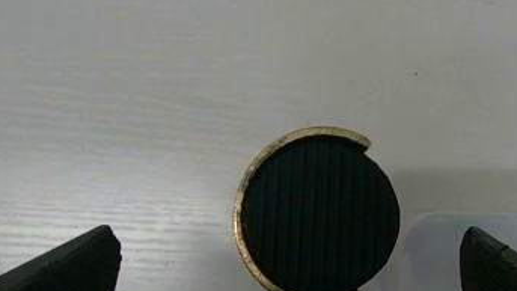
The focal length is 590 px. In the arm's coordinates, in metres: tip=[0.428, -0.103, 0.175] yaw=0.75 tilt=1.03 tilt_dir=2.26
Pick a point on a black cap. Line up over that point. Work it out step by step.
Black cap: at (317, 208)
Going straight down, the gripper lands at: (284, 236)
Offset right in the image ≈ 0.007 m
Offset up in the image ≈ 0.006 m
Image right, in the arm's axes = (cos(yaw), sin(yaw)) = (cos(0.75), sin(0.75)) = (0.732, 0.682)
Image up, in the arm's axes = (-sin(yaw), cos(yaw)) = (-0.682, 0.732)
Move = offset right × image right + offset up × image up = 0.007 × (0.732, 0.682) + 0.006 × (-0.682, 0.732) = (0.001, 0.009) m
Goal = tip + move = (0.428, -0.103) + (0.001, 0.009) = (0.429, -0.094) m
Length of the move = √(0.001² + 0.009²) = 0.009 m
Already lined up (within 0.02 m)? 0.009 < 0.02, so yes
